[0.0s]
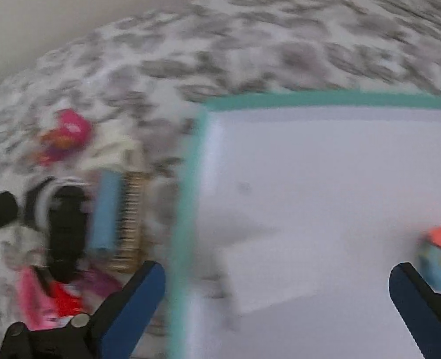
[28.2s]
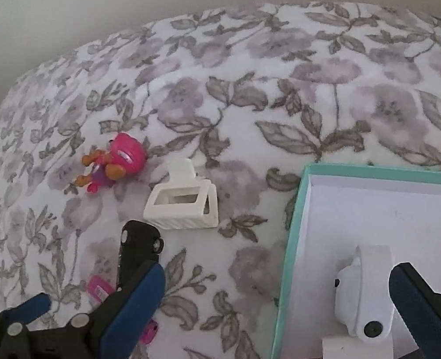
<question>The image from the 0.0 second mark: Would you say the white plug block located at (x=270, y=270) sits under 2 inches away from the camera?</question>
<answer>nope</answer>
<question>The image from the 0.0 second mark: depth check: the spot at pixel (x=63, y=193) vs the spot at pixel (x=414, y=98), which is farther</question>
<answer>the spot at pixel (x=63, y=193)</answer>
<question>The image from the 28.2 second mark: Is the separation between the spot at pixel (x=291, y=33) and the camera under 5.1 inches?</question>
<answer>nope</answer>
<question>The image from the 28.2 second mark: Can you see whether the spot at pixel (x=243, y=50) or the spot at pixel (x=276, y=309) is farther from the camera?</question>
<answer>the spot at pixel (x=243, y=50)</answer>
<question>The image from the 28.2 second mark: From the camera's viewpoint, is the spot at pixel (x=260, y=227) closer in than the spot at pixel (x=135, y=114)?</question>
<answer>yep</answer>
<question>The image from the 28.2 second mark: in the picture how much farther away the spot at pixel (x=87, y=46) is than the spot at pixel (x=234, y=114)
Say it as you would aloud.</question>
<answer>nine inches</answer>
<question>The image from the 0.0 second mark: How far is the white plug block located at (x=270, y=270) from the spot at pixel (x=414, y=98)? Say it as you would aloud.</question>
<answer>seven inches</answer>
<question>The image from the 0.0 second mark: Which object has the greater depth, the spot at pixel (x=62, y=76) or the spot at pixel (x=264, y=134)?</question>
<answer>the spot at pixel (x=62, y=76)</answer>
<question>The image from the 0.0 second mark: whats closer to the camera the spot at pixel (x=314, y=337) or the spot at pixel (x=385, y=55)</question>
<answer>the spot at pixel (x=314, y=337)</answer>
